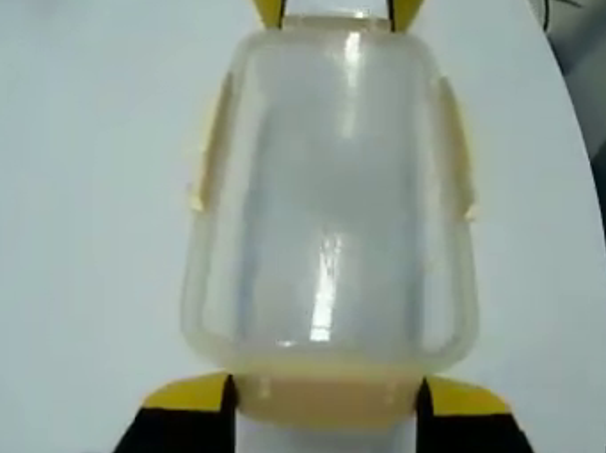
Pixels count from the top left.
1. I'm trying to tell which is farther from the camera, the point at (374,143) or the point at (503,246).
the point at (503,246)
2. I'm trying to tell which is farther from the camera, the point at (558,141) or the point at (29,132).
the point at (29,132)
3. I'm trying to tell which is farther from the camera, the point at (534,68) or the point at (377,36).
the point at (534,68)
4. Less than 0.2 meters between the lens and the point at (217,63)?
no
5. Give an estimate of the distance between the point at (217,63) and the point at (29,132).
0.210 meters
